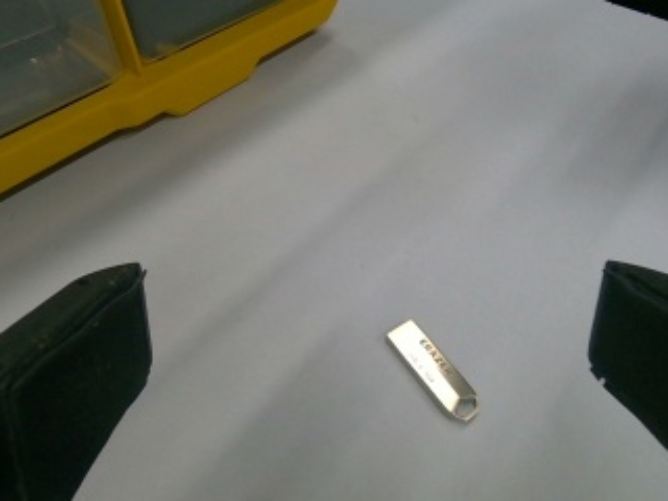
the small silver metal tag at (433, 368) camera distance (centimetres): 16
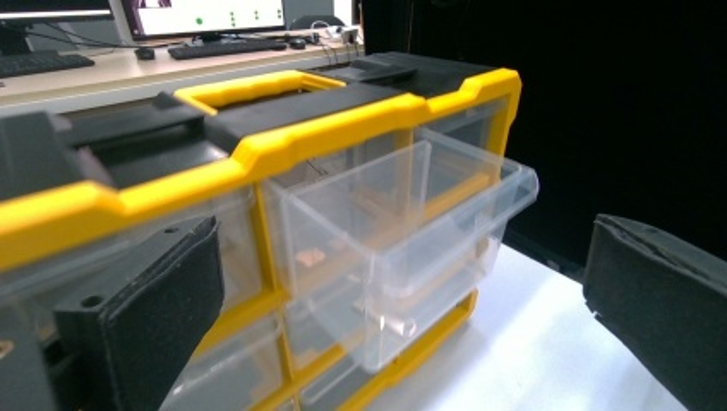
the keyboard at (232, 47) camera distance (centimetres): 150
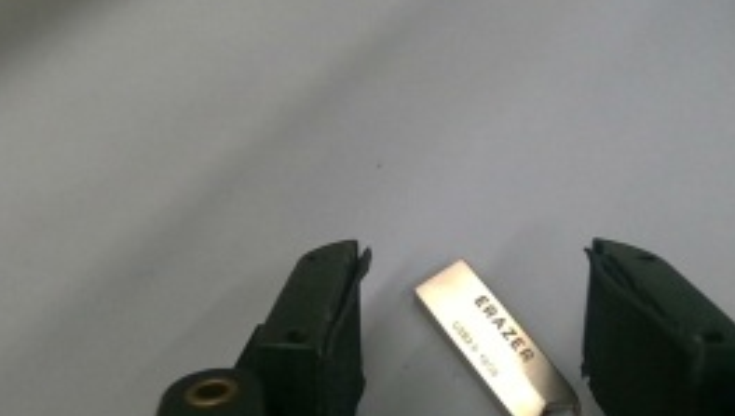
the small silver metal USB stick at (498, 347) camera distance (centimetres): 11
